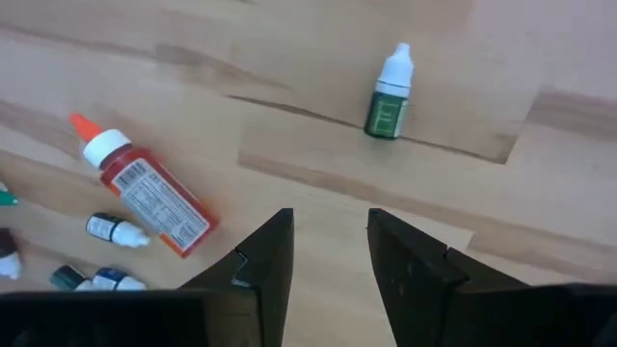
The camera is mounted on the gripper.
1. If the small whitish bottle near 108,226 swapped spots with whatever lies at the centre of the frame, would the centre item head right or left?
left
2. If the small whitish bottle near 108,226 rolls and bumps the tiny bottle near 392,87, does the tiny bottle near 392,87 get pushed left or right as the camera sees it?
right
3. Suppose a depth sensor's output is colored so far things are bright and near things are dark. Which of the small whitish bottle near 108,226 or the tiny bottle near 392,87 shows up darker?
the tiny bottle
